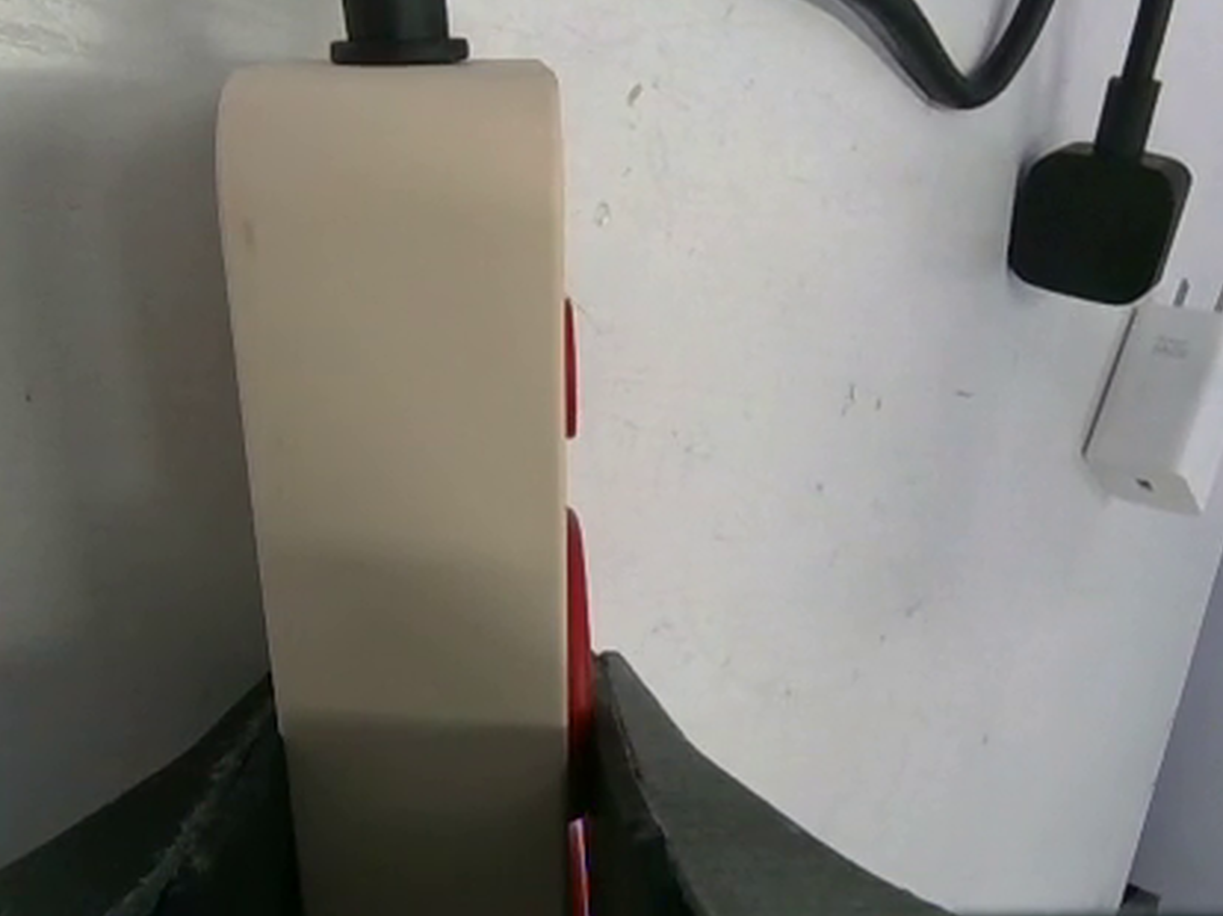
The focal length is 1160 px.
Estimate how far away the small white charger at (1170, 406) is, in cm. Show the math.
Physical size ≈ 6.6 cm
Edges: (1138, 500), (1205, 308)
Size in the image = √((1205 - 1138)² + (500 - 308)²) = 203 px
Distance from the camera = focal length × physical size / size in the image = 1160 × 6.6 / 203 = 37.7 cm
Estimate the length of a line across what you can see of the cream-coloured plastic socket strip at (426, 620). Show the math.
Physical size ≈ 2.7 cm
Edges: (268, 622), (563, 620)
Size in the image = √((563 - 268)² + (622 - 620)²) = 295 px
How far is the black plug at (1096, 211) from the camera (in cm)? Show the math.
Physical size ≈ 5.1 cm
Edges: (1071, 297), (1134, 85)
Size in the image = √((1134 - 1071)² + (297 - 85)²) = 221 px
Distance from the camera = focal length × physical size / size in the image = 1160 × 5.1 / 221 = 26.8 cm
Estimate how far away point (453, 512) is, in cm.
10.0
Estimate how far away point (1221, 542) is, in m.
0.57
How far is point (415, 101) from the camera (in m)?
0.09
